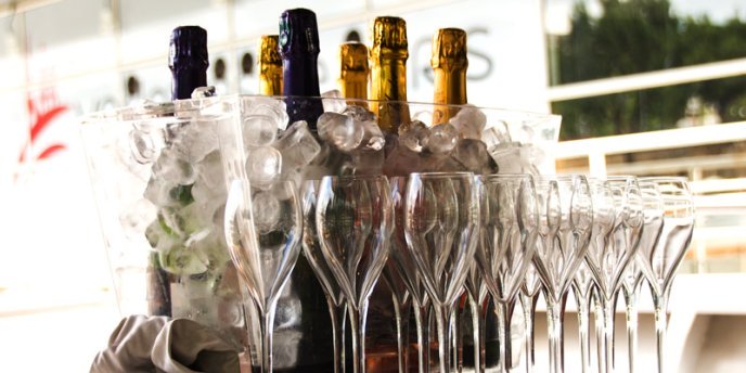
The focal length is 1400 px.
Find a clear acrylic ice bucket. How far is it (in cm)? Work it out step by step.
Location: (192, 180)
Endpoints: (101, 219), (560, 118)
Apparent size = √((560 − 101)² + (219 − 118)²) = 470 px
Physical size ≈ 41.9 cm
Depth = focal length × physical size ÷ apparent size = 1400 × 41.9 ÷ 470 = 124.8 cm
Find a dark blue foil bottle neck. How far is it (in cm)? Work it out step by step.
Location: (300, 65)
Endpoints: (296, 9), (311, 130)
Apparent size = √((311 − 296)² + (130 − 9)²) = 122 px
Physical size ≈ 11.2 cm
Depth = focal length × physical size ÷ apparent size = 1400 × 11.2 ÷ 122 = 128.5 cm
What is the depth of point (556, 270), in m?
1.226
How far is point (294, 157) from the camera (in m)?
1.210
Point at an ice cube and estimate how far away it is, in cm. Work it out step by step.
Location: (297, 145)
Endpoints: (294, 167), (300, 120)
Apparent size = √((300 − 294)² + (167 − 120)²) = 47 px
Physical size ≈ 4.1 cm
Depth = focal length × physical size ÷ apparent size = 1400 × 4.1 ÷ 47 = 122.1 cm
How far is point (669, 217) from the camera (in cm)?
130.1
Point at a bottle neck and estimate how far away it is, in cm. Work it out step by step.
Location: (389, 91)
Endpoints: (387, 59), (391, 132)
Apparent size = √((391 − 387)² + (132 − 59)²) = 73 px
Physical size ≈ 7.2 cm
Depth = focal length × physical size ÷ apparent size = 1400 × 7.2 ÷ 73 = 138.1 cm
